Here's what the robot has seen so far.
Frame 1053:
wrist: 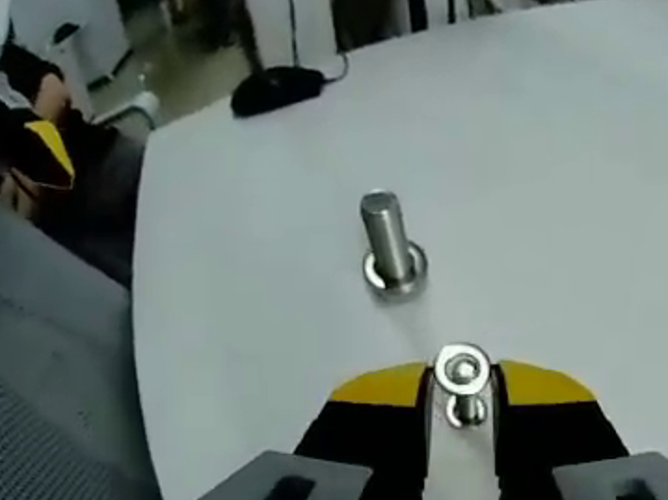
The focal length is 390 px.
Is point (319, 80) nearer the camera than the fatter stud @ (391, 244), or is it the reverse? The fatter stud @ (391, 244) is the nearer one.
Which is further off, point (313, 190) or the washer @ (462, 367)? Point (313, 190) is the more distant one.
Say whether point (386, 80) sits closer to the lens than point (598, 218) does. No.
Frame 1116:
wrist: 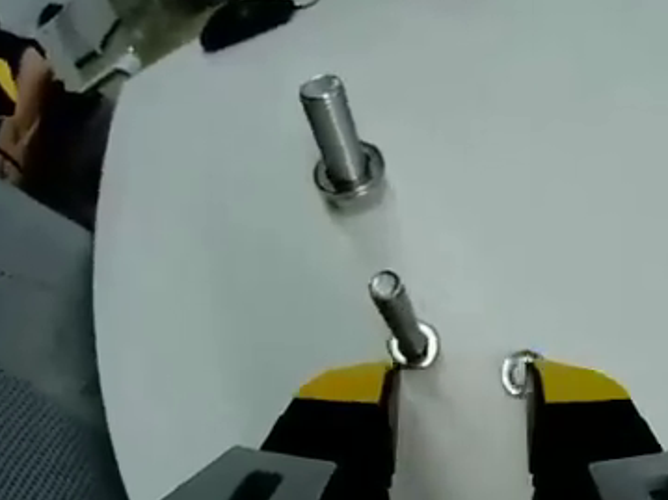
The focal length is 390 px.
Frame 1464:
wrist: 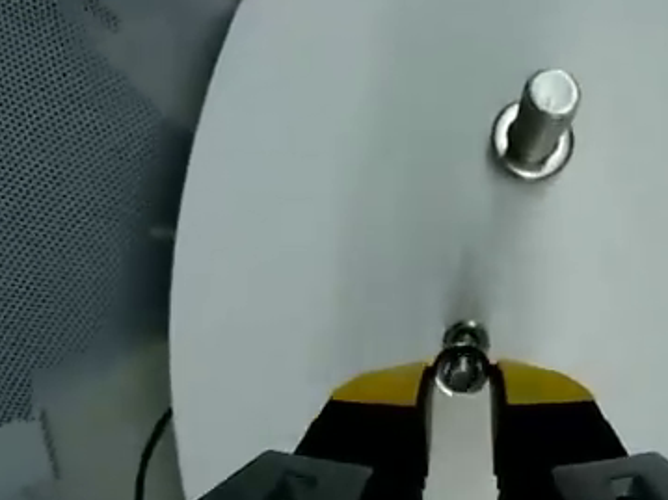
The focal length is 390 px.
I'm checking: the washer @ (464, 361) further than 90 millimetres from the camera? Yes.
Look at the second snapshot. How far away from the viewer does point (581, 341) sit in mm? Approximately 129 millimetres.
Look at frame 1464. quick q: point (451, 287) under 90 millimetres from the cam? No.
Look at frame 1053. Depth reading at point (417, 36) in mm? About 489 millimetres.
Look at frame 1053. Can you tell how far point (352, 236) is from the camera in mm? Approximately 266 millimetres.
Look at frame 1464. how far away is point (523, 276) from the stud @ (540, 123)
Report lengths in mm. Close to 77 millimetres.
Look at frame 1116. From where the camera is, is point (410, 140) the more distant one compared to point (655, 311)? Yes.
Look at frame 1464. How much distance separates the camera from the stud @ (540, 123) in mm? 108 millimetres, roughly.
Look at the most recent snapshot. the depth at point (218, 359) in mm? Somewhere near 212 millimetres.
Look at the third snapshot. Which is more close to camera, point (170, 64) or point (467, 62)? Point (467, 62) sits closer.
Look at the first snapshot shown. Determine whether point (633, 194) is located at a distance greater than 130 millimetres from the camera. Yes.
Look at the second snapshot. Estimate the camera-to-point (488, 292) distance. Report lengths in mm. I'd say 154 millimetres.
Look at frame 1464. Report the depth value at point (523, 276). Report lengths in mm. Roughly 161 millimetres.
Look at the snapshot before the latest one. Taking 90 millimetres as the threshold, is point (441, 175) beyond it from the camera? Yes.
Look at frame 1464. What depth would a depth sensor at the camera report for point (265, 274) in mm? Roughly 204 millimetres.
